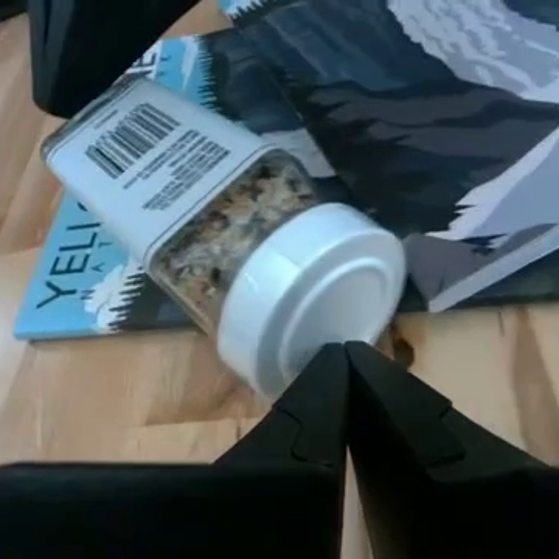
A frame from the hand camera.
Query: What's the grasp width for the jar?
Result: Approx. 1.6 inches
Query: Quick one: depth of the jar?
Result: Approx. 3.9 inches
